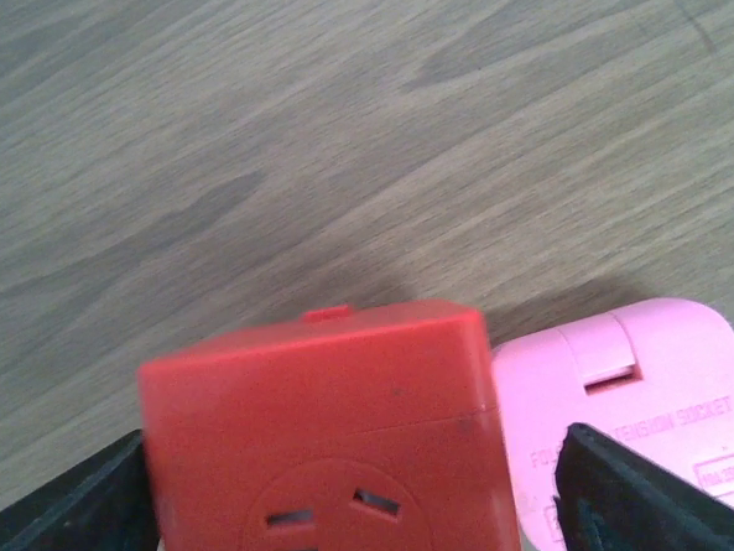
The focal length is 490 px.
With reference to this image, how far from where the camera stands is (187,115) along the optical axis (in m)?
0.15

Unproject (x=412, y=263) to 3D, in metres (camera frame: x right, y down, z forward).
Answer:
(0.013, -0.004, 0.141)

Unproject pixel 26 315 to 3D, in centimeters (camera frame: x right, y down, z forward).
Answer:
(-10.4, 1.2, 14.4)

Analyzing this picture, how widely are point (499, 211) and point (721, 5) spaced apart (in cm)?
8.8

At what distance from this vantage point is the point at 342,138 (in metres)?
0.14

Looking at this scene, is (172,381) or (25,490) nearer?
(172,381)

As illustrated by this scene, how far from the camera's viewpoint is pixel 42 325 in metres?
0.14

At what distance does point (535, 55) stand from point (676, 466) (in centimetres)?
11.7

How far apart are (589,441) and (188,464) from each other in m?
0.07

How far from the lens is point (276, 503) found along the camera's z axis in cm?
7.3

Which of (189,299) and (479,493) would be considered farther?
(189,299)

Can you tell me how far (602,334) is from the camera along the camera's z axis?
4.82 inches

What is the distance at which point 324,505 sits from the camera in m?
0.07

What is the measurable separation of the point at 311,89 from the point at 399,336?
99 millimetres

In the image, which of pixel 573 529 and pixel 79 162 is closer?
pixel 573 529

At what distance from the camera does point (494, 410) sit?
0.07 m

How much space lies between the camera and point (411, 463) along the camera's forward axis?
7.3 cm
